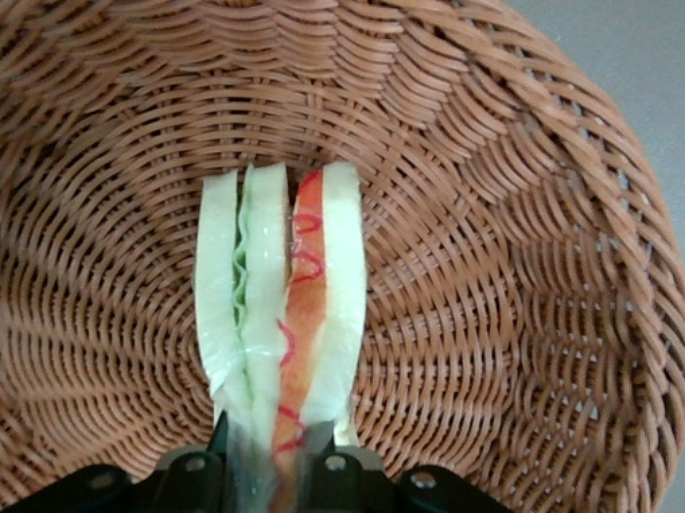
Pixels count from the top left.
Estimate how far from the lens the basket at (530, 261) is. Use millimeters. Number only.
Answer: 192
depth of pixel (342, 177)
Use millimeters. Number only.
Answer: 162
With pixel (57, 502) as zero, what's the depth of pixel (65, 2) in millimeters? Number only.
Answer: 43
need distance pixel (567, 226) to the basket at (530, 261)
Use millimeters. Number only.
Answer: 27
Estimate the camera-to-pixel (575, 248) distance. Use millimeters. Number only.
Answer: 171
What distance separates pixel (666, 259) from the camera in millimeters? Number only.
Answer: 153
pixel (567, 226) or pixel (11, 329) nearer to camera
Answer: pixel (567, 226)
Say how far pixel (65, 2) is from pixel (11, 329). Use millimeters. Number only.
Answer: 137
